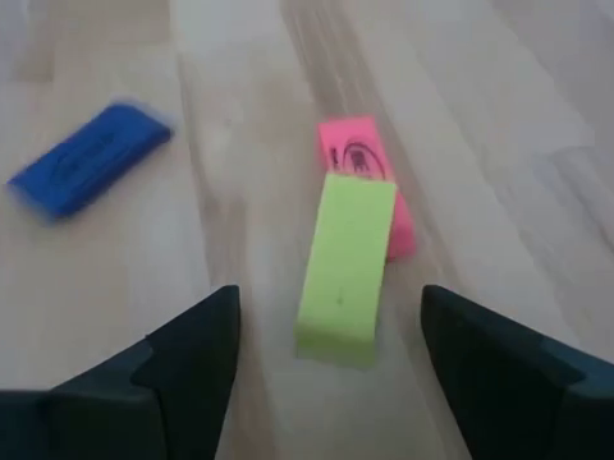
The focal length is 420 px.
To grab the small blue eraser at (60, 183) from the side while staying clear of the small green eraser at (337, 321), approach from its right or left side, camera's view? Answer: Left.
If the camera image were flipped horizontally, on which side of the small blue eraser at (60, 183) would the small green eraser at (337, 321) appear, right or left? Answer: Left.
